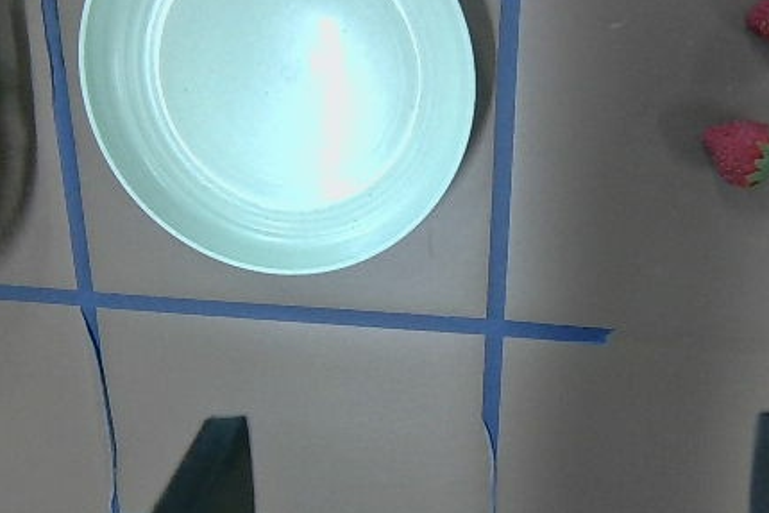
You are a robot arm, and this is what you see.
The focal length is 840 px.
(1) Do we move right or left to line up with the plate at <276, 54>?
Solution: Hmm, left.
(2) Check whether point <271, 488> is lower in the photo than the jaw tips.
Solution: Yes.
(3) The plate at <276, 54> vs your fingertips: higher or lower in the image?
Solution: In the image, the plate at <276, 54> appears higher than the fingertips.
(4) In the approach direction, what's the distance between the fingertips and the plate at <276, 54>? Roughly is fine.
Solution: Close to 0.27 m.
